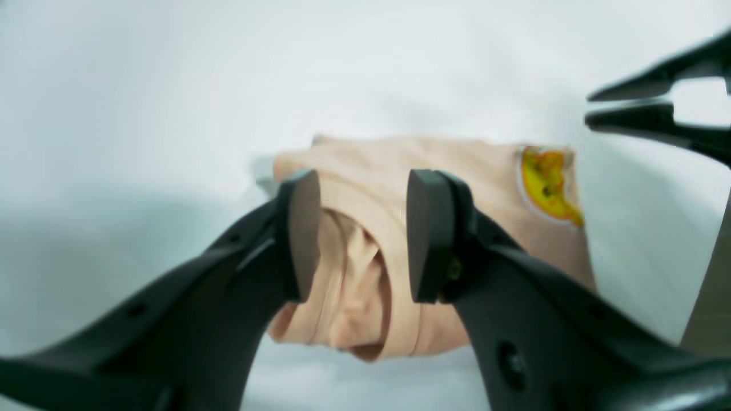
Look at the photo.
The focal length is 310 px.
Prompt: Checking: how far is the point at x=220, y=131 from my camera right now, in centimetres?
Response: 24.7 centimetres.

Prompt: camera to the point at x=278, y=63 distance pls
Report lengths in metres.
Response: 0.259 metres.

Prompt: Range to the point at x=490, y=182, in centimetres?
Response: 26.6 centimetres.

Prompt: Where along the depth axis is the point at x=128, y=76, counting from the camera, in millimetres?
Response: 244 millimetres.

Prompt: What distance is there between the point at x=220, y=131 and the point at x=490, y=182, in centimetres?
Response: 22.7 centimetres.

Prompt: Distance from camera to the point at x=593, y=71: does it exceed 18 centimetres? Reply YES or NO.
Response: YES.

